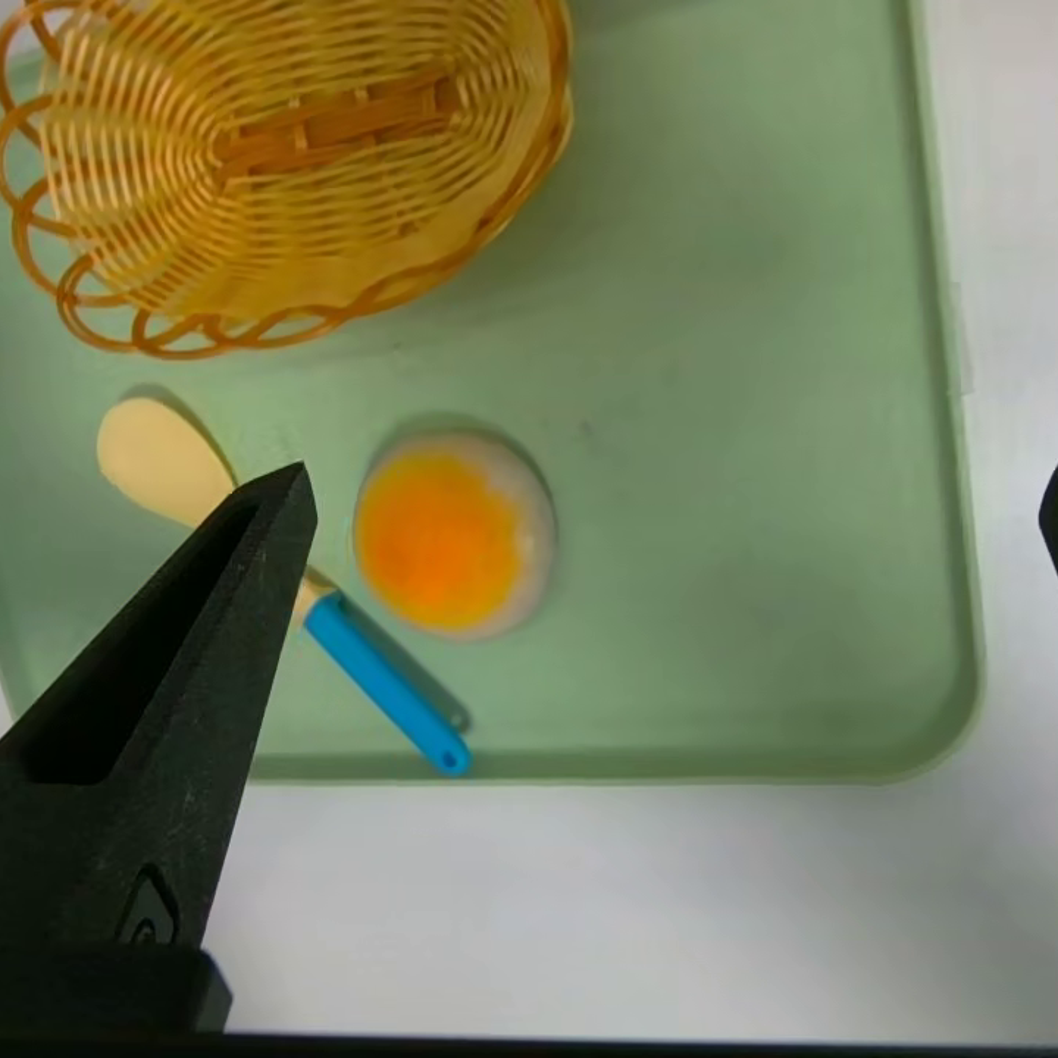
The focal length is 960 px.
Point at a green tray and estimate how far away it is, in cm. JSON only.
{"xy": [685, 332], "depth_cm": 28.1}
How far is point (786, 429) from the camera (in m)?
0.279
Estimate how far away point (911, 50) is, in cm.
24.6
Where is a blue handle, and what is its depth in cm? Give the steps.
Location: (398, 700)
Edges: (315, 603), (461, 774)
Apparent size = sqrt((461 - 315)**2 + (774 - 603)**2) = 225 px
True size ~ 7.8 cm
Depth = focal length * true size / apparent size = 960 * 7.8 / 225 = 33.3 cm
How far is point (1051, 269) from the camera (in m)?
0.249
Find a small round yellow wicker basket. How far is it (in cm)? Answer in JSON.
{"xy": [300, 144], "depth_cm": 28.9}
